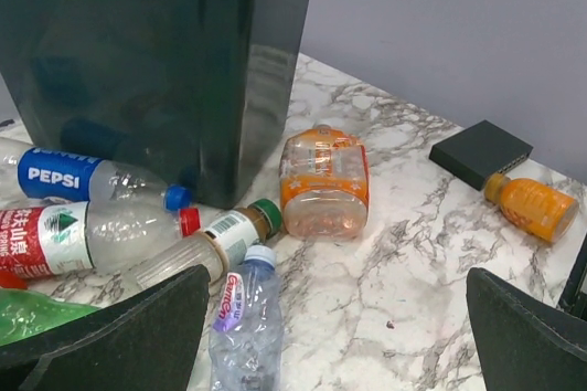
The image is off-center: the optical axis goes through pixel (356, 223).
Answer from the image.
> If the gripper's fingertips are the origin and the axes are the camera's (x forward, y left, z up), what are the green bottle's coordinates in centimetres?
(17.4, 24.0, -5.0)
